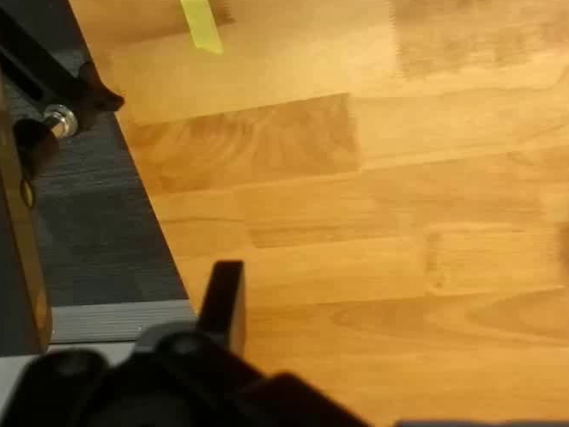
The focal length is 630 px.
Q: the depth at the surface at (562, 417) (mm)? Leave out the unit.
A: 694
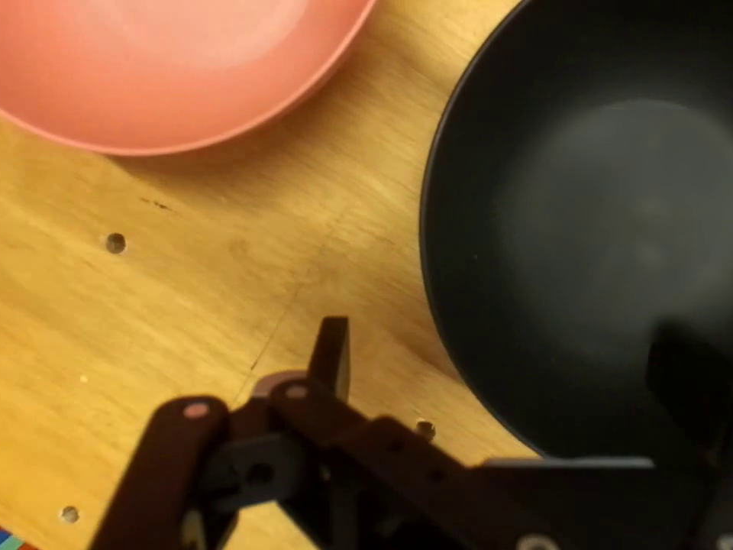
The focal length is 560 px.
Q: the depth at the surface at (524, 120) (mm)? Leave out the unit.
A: 208
